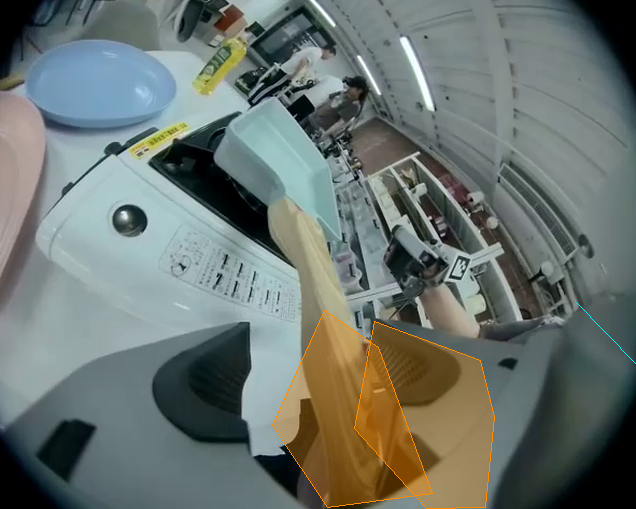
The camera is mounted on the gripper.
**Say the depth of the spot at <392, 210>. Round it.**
The depth is 2.1 metres.

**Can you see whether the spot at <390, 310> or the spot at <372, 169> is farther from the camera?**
That's the spot at <372, 169>.

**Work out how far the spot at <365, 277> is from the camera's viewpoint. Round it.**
Approximately 1.9 metres.

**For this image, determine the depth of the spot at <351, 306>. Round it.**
The depth is 1.9 metres.

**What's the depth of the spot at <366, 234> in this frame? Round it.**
The depth is 2.1 metres.

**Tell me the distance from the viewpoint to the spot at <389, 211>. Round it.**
The spot at <389, 211> sits about 2.1 metres away.

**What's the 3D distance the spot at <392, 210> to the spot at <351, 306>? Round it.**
I get 1.4 metres.

